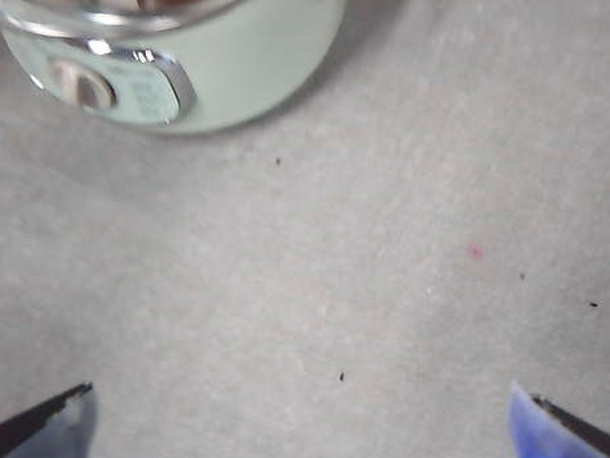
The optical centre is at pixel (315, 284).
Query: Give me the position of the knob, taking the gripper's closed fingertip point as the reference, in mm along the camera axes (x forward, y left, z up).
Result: (223, 138, 143)
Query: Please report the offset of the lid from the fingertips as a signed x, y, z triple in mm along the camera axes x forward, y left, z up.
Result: (187, 142, 177)
